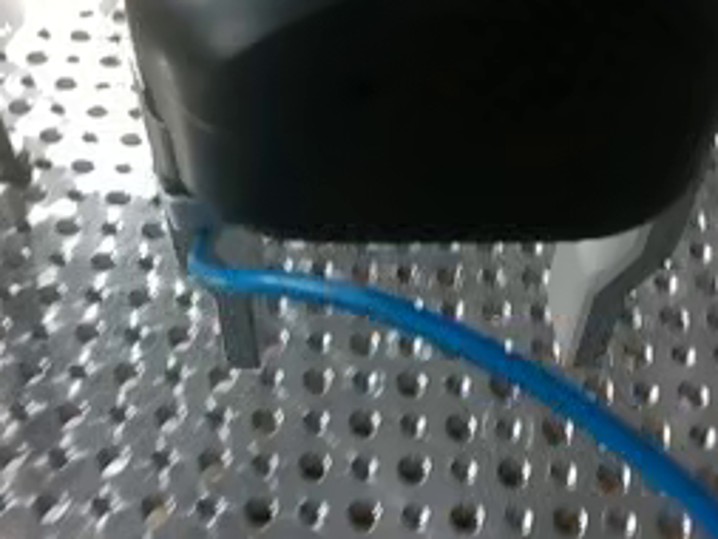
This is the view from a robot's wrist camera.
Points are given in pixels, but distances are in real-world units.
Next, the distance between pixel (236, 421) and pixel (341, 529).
0.044 metres
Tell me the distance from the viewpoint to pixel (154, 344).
0.262 metres
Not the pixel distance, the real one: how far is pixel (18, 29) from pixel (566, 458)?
0.266 metres
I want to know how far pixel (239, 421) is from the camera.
0.248 metres
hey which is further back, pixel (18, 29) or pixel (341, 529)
pixel (18, 29)
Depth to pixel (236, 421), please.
0.248 metres
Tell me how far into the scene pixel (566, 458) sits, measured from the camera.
0.246 metres
